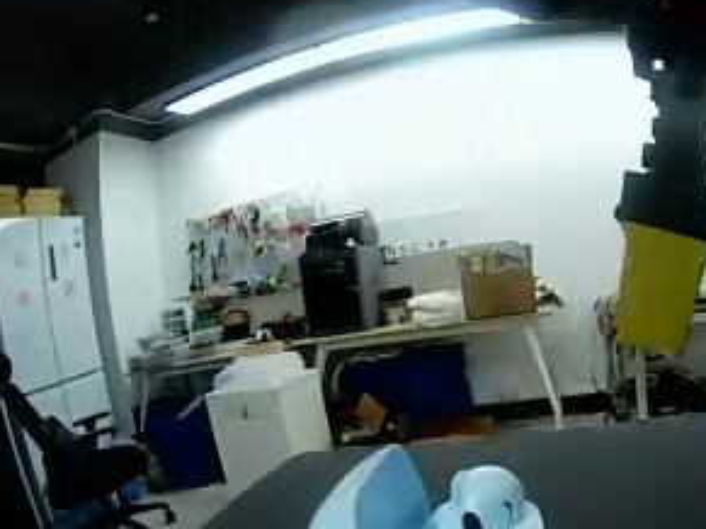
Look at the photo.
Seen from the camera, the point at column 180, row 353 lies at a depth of 3.3 m.
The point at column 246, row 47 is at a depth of 3.2 m.
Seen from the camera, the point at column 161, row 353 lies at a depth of 3.3 m.
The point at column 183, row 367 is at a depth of 3.1 m.
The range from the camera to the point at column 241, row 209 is 3.7 m.
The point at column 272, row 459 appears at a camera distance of 2.2 m.
